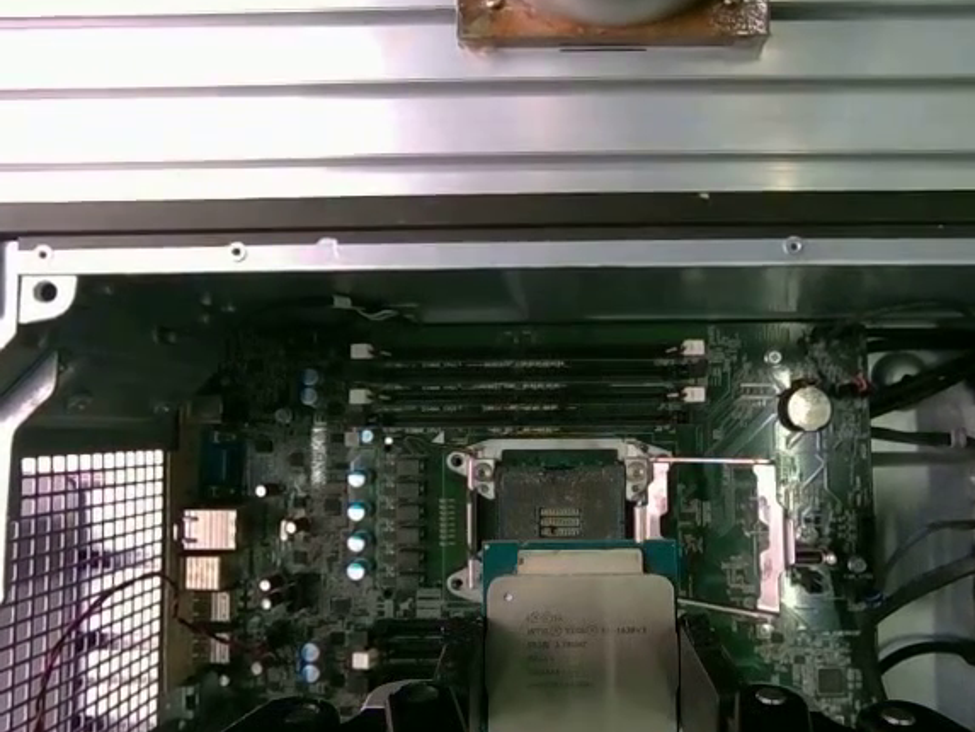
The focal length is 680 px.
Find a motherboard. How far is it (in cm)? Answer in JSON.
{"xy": [376, 450], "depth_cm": 31.2}
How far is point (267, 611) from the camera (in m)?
0.305
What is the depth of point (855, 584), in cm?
30.4
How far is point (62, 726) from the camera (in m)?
0.217
